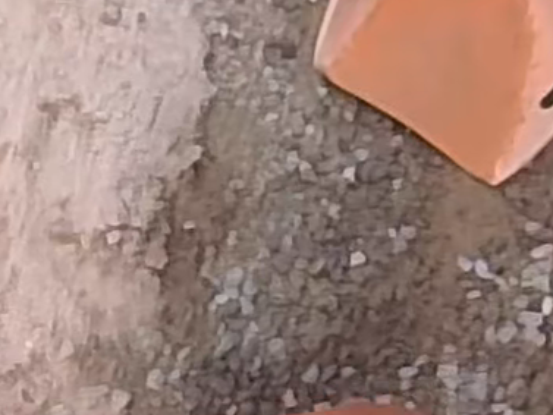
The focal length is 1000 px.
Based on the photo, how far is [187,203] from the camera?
1.397 metres

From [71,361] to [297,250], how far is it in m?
0.377

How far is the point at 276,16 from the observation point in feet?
5.173

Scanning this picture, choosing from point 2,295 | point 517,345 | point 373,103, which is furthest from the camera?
point 373,103

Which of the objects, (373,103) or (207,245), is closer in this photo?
(207,245)

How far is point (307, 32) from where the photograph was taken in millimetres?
1594

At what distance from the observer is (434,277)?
5.036 feet

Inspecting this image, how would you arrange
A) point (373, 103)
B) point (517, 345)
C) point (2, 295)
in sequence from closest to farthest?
point (2, 295) → point (517, 345) → point (373, 103)

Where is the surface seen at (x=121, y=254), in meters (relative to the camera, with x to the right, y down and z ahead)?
(-0.210, 0.063, 1.345)

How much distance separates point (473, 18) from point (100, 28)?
60.0cm

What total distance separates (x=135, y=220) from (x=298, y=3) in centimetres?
47.1

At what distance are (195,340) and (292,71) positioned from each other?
1.498 ft

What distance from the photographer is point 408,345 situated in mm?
1492

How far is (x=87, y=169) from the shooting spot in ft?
4.422

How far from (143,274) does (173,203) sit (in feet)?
0.357

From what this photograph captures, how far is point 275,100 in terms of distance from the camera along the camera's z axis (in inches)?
61.64

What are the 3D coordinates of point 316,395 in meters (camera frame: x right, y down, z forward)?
(0.059, 0.280, 1.485)

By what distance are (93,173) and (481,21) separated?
0.692 m

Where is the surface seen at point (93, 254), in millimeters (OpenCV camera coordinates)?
(-247, 63, 1337)

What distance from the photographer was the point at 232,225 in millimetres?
1451

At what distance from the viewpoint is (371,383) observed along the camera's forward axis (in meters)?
1.505

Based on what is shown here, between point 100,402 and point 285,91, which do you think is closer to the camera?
point 100,402

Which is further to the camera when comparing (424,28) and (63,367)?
(424,28)
